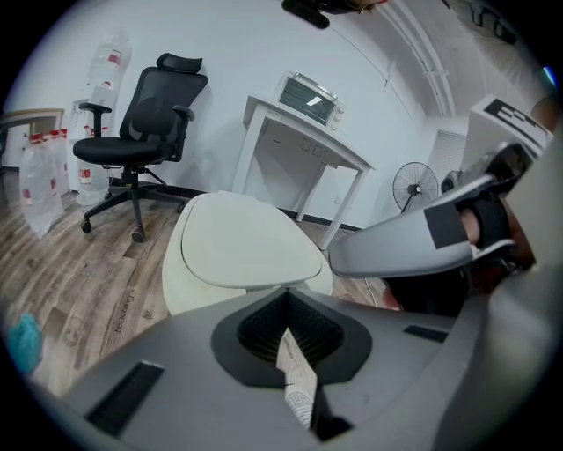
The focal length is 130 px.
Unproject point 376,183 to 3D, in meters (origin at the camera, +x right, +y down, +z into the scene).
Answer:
(1.362, -0.590, 1.673)

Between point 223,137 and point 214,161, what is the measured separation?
0.672 feet

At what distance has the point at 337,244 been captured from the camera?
3.26 inches

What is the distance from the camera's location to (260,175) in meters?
1.147

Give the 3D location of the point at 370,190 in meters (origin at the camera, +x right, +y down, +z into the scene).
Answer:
(1.255, -0.480, 1.696)

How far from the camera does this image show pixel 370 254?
6.2 centimetres

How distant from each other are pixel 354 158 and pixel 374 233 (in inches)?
34.13

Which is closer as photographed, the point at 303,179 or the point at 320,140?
the point at 320,140

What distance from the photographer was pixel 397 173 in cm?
147.6

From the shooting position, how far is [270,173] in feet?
3.832

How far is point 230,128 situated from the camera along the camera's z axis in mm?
873

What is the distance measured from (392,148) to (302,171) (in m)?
1.522

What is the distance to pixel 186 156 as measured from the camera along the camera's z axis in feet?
2.806

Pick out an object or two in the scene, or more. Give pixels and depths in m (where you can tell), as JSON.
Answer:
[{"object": "white desk", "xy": [304, 124], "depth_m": 0.540}, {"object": "black office chair", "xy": [142, 142]}, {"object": "fan", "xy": [410, 187]}]

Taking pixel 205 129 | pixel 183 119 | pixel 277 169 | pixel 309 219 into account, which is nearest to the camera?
pixel 183 119

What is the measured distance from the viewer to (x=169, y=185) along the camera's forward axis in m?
0.904

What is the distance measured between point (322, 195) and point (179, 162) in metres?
1.437

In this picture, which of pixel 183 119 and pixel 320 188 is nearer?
pixel 183 119
